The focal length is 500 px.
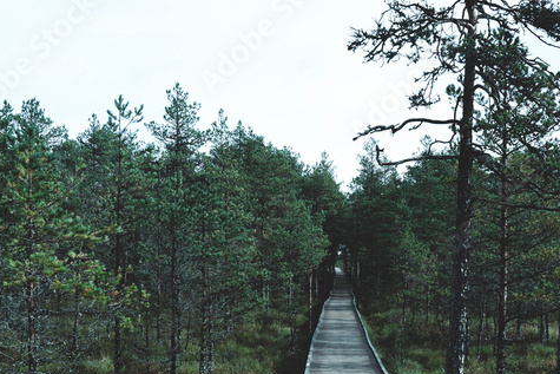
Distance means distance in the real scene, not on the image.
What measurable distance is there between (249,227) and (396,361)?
1523cm

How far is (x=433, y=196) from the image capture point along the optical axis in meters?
35.5

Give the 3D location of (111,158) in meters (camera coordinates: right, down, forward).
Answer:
(-6.11, -0.91, 19.70)

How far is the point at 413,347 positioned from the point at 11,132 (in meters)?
20.8

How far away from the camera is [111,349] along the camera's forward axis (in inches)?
837

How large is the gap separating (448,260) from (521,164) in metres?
10.5

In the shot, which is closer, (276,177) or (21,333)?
(21,333)

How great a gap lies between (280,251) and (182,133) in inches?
517

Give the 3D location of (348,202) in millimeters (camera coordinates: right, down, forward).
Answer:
(8323, 1955, 58331)

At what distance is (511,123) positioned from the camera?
12.0 meters

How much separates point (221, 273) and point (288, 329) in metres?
11.9

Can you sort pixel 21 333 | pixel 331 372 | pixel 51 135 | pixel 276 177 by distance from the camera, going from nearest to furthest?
1. pixel 21 333
2. pixel 331 372
3. pixel 276 177
4. pixel 51 135

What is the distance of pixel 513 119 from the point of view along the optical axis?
1188cm

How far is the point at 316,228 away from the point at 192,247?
24.5 meters

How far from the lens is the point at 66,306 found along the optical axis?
26668 millimetres

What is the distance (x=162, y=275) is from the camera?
18499 millimetres

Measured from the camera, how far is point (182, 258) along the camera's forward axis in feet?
58.8

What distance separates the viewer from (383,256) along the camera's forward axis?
42866mm

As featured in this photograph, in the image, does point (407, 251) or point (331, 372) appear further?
point (407, 251)

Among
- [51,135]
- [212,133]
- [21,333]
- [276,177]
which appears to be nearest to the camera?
[21,333]

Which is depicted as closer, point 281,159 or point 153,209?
point 153,209

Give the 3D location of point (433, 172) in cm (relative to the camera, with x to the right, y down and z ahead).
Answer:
(1213, -104, 3822)

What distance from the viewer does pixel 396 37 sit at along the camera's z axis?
11.9 metres
